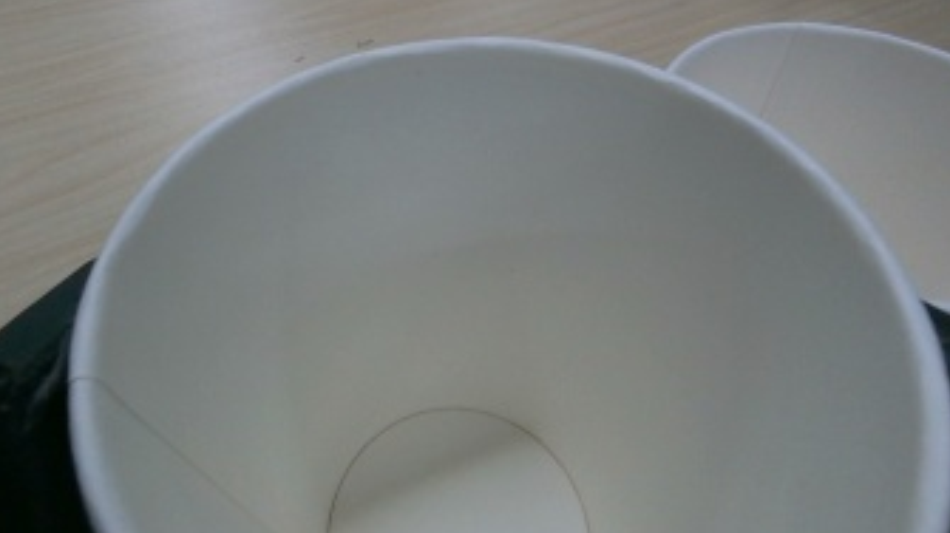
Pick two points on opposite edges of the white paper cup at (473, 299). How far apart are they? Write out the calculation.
True size ~ 8.7 cm
Edges: (83, 299), (914, 299)
Apparent size = 914 - 83 = 831 px
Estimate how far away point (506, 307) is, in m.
0.124
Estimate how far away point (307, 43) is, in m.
0.295
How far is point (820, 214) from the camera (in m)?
0.071
